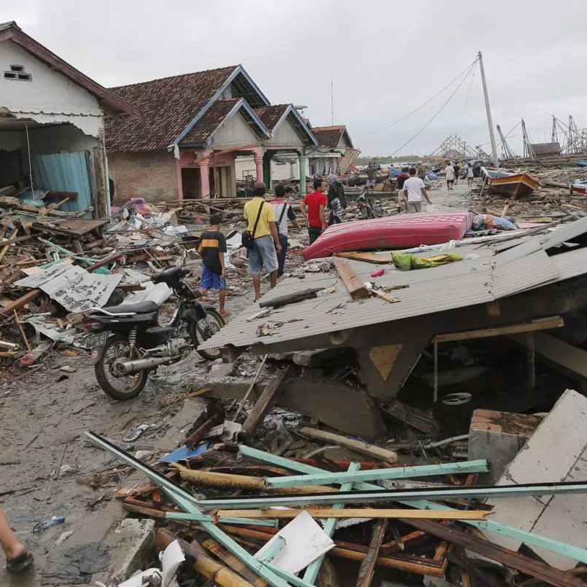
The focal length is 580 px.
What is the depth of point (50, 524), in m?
3.934
